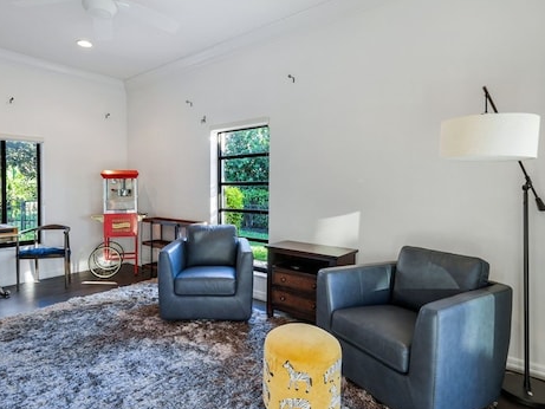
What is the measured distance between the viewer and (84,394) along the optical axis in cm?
208

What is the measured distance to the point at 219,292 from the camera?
3164 millimetres

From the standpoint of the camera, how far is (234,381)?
231 cm

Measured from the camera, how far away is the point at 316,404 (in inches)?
69.4

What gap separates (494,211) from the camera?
2728mm

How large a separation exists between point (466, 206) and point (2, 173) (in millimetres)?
5217

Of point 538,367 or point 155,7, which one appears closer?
point 538,367

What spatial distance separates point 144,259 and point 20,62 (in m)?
3.31

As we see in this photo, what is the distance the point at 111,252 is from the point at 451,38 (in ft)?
16.2

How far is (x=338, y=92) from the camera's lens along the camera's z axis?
3.42 metres

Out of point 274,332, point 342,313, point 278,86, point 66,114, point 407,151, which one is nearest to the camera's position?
point 274,332

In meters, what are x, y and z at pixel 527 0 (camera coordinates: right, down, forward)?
(1.72, -1.39, 2.56)

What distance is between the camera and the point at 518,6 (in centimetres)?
260

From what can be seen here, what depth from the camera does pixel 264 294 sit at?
4.07m

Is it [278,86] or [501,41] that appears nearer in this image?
[501,41]

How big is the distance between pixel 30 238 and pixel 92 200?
102cm

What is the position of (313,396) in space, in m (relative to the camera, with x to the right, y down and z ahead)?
(0.19, 0.93, 1.75)

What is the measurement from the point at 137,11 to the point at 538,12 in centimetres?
286

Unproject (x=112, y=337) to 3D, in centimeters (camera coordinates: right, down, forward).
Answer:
(-135, 112, 285)

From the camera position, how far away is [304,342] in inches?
74.1

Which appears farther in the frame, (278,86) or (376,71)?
(278,86)

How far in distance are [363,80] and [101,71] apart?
3956 millimetres

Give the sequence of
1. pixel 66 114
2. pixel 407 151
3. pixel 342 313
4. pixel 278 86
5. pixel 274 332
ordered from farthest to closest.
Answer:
pixel 66 114, pixel 278 86, pixel 407 151, pixel 342 313, pixel 274 332
